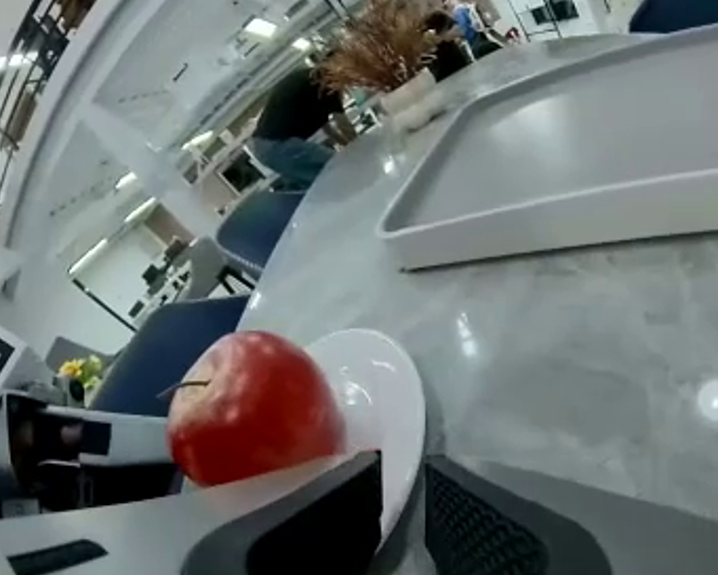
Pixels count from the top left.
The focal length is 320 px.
please estimate depth for pixel (683,194)

Approx. 0.085 metres.

Kindly provide the distance between pixel (683,194) and pixel (588,30).

Approx. 5.045 metres.

Which one is more distant from the lens: pixel (278,291) or pixel (150,97)?

Pixel (150,97).

What distance is pixel (588,30) from the camera at?

Approx. 2.806 metres.

Is the camera closer to pixel (683,154) than to pixel (590,131)? Return a boolean.

True

